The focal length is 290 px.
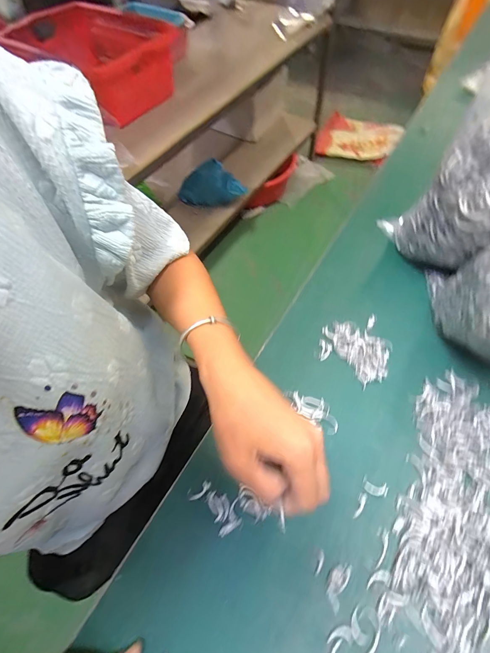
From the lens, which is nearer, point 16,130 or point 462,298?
point 16,130

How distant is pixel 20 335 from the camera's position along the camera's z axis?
0.172 meters

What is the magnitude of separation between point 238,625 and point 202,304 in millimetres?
279

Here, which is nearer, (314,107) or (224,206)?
(224,206)

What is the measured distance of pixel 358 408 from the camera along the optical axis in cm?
31.8

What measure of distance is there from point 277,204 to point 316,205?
195mm

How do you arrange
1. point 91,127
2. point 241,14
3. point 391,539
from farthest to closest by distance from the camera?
point 241,14
point 391,539
point 91,127

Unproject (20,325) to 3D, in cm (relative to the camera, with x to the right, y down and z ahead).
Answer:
(-13.4, 0.0, 17.2)

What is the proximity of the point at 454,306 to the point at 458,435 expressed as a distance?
0.137 meters

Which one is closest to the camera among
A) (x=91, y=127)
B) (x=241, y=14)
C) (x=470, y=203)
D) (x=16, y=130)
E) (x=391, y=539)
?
(x=16, y=130)

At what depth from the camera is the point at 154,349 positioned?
38.5 cm

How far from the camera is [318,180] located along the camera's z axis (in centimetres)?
157.7

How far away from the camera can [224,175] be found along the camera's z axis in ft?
3.807

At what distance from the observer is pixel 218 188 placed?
3.729 feet

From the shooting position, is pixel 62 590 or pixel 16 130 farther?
pixel 62 590

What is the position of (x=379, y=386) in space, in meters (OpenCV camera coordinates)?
(0.152, 0.068, 0.329)

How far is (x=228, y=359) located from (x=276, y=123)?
1.568 meters

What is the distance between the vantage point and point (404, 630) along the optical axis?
0.225 meters

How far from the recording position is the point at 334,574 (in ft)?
0.793

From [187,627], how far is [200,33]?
1.677 m

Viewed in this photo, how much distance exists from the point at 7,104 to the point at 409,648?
1.486 feet

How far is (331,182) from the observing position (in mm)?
1476

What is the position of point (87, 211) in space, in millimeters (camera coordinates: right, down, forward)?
(-108, -79, 201)
